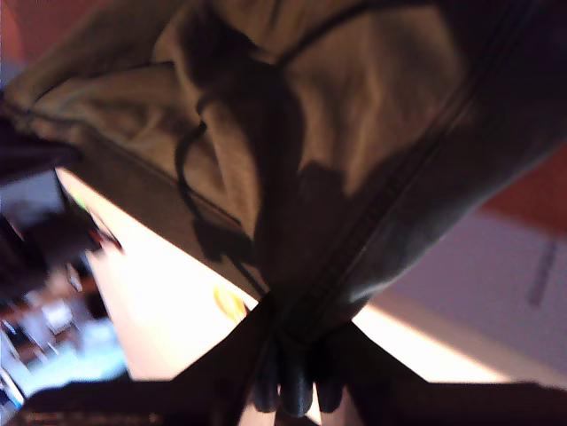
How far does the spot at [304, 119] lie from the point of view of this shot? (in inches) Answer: 6.0
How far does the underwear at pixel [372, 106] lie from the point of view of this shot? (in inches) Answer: 5.6
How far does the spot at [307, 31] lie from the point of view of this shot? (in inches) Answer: 6.4
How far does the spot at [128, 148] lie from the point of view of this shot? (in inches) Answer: 6.7
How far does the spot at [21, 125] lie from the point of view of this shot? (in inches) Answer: 6.5
